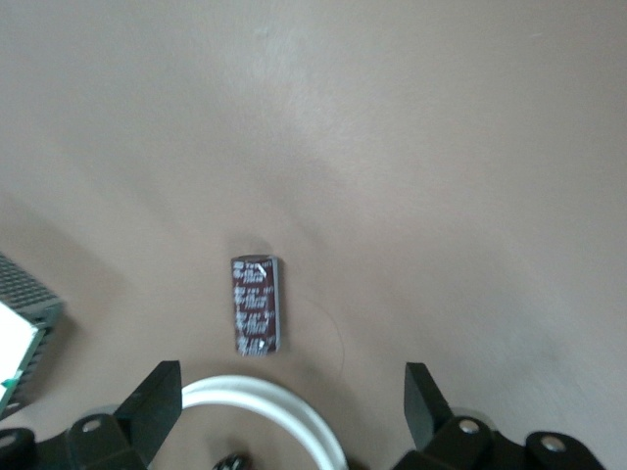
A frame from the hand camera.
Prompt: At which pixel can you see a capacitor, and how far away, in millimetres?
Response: (255, 305), 239 mm

